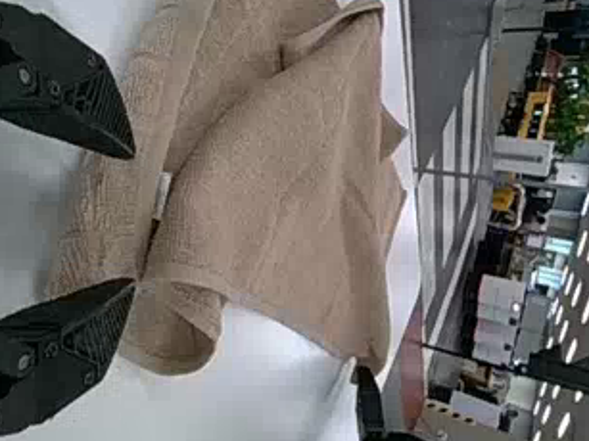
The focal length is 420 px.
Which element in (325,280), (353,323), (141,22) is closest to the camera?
(141,22)

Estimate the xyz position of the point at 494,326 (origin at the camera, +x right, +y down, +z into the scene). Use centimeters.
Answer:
(354.1, 189.5, 746.4)

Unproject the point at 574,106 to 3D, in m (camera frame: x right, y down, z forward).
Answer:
(5.817, -2.377, 8.726)

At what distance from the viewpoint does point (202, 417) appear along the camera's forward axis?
0.321 m

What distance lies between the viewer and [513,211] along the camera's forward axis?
27.401 feet

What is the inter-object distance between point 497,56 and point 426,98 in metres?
3.628

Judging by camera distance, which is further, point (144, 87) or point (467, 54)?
point (467, 54)

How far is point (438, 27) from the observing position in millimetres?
3638

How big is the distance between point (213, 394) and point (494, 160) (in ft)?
24.648

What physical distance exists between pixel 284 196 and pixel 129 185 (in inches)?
5.60

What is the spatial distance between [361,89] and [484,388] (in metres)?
8.047

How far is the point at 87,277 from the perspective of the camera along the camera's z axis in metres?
0.211

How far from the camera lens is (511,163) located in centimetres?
680.1

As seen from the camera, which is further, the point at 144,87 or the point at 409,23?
the point at 409,23

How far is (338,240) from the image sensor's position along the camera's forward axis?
0.473m

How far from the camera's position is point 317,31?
31.1 centimetres

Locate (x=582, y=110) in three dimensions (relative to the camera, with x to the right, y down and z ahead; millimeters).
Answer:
(5943, -2284, 8680)

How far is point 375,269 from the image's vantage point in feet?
1.684

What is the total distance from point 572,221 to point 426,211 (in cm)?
729.4

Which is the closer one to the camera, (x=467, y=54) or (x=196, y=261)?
(x=196, y=261)

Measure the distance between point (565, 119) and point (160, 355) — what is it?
10.425m

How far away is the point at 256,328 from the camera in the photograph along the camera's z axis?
1.202 feet

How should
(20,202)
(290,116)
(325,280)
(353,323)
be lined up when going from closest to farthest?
(20,202)
(290,116)
(325,280)
(353,323)
